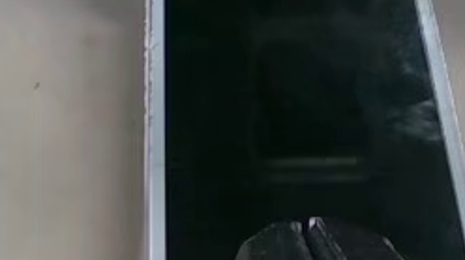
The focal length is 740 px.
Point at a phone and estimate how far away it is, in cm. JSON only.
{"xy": [300, 96], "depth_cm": 12.9}
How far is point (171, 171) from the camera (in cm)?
12.1
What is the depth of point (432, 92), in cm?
13.1
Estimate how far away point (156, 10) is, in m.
0.137
